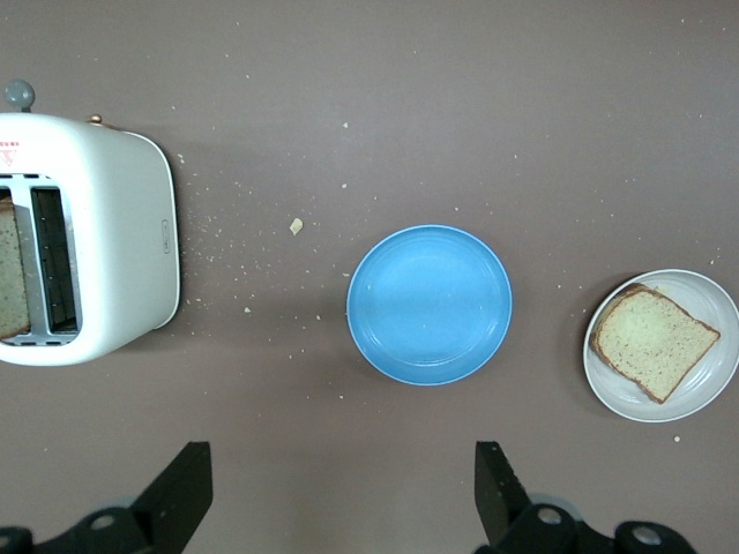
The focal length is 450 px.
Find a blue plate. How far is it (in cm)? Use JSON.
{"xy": [430, 300], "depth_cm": 55.3}
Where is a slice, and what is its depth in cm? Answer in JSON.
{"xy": [648, 337], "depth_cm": 54.9}
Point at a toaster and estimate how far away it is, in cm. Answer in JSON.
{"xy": [88, 189], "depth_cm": 37.5}
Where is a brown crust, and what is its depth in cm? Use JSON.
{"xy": [637, 287], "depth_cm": 54.2}
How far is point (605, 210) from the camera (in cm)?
54.2
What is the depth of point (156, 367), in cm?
57.0
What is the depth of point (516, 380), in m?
0.579
